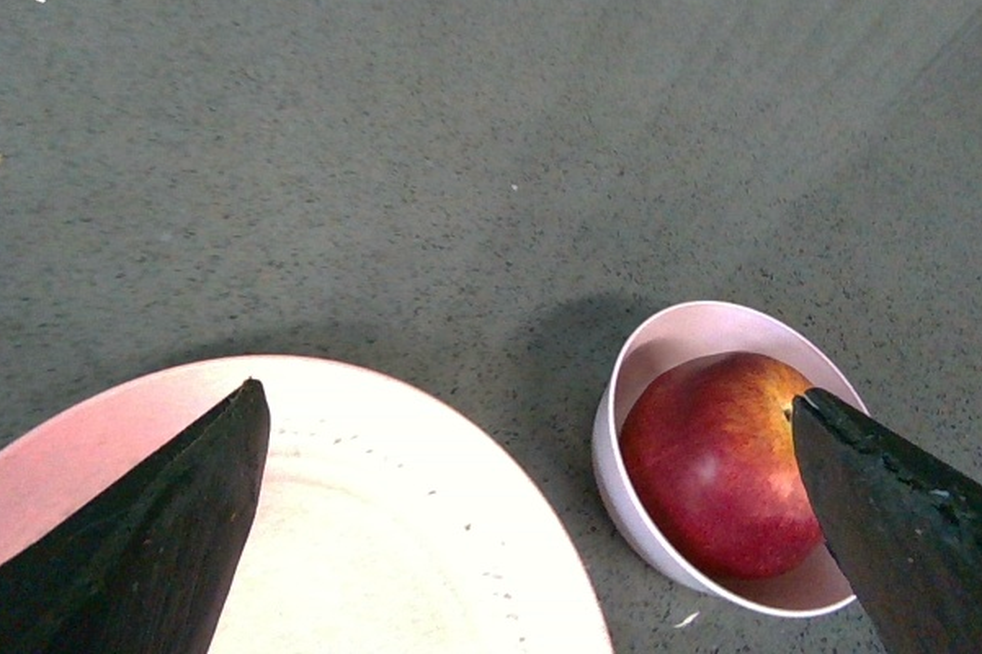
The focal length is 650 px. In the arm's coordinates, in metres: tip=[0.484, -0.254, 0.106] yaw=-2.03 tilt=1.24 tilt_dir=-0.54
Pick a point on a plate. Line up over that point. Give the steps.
Plate: pixel (402, 538)
Where the gripper would land: (363, 628)
Error right in the picture ≈ 0.011 m
Error up in the picture ≈ 0.030 m
Picture right, in the arm's axes = (cos(yaw), sin(yaw)) = (cos(-2.03), sin(-2.03)) = (-0.443, -0.896)
Picture up, in the arm's axes = (-sin(yaw), cos(yaw)) = (0.896, -0.443)
Move = error right · picture right + error up · picture up = 0.011 · (-0.443, -0.896) + 0.030 · (0.896, -0.443) = (0.022, -0.023) m
Goal = tip + move = (0.484, -0.254) + (0.022, -0.023) = (0.506, -0.277) m
Distance to move = √(0.022² + (-0.023)²) = 0.032 m
Lined up already (within 0.02 m)? 0.032 ≥ 0.02, so no
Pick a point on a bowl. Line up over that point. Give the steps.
Bowl: pixel (688, 331)
Where the gripper would land: (363, 628)
Error right in the picture ≈ 0.118 m
Error up in the picture ≈ 0.111 m
Picture right, in the arm's axes = (cos(yaw), sin(yaw)) = (cos(-2.03), sin(-2.03)) = (-0.443, -0.896)
Picture up, in the arm's axes = (-sin(yaw), cos(yaw)) = (0.896, -0.443)
Move = error right · picture right + error up · picture up = 0.118 · (-0.443, -0.896) + 0.111 · (0.896, -0.443) = (0.047, -0.155) m
Goal = tip + move = (0.484, -0.254) + (0.047, -0.155) = (0.531, -0.409) m
Distance to move = √(0.047² + (-0.155)²) = 0.162 m
Lined up already (within 0.02 m)? 0.162 ≥ 0.02, so no
